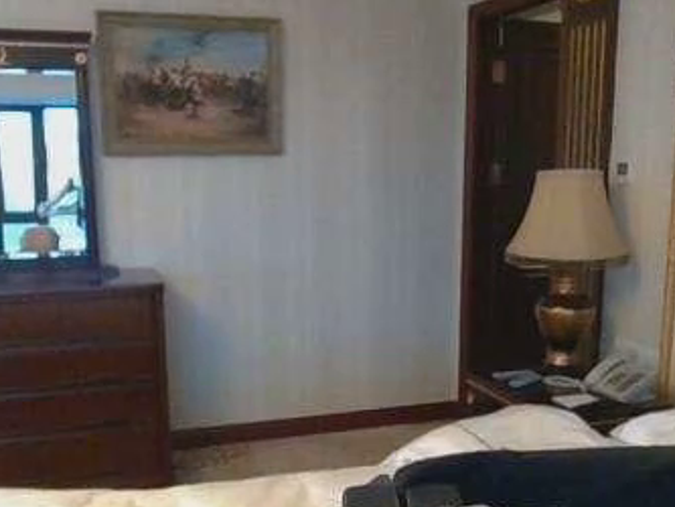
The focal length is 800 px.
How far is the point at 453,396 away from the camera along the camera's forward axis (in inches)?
165.27

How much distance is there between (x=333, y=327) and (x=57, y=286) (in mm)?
1375

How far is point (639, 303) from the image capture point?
9.199 ft

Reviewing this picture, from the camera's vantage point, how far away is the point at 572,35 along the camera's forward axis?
122.74 inches

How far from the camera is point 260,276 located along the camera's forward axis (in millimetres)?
3820

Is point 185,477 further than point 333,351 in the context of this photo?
No

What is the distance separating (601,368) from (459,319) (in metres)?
1.56

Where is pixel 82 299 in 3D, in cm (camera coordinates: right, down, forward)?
(-99.0, 17.9, 310.0)

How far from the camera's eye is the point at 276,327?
152.11 inches

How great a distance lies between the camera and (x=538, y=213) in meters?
2.79

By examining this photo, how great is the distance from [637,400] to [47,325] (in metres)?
2.16

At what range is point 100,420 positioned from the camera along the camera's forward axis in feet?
10.39

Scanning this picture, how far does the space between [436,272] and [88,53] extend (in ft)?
6.35

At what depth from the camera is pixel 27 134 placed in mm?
3403

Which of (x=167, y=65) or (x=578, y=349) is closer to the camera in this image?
(x=578, y=349)

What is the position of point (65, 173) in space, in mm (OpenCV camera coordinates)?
(-1165, -340, 3467)

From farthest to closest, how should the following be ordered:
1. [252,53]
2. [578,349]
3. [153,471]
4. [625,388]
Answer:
[252,53], [153,471], [578,349], [625,388]

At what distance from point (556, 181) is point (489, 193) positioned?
1.19 meters

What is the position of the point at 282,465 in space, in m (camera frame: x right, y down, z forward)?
(-0.247, 0.950, 3.525)

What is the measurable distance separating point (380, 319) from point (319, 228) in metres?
0.56

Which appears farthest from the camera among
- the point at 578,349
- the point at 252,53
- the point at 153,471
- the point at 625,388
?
the point at 252,53

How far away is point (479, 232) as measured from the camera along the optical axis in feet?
13.02

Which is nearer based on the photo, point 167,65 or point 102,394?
point 102,394
